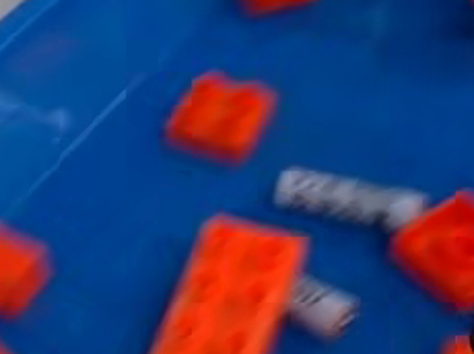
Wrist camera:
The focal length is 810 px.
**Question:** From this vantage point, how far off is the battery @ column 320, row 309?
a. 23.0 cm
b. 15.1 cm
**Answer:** a

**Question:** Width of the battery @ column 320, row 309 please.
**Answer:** 1.8 cm

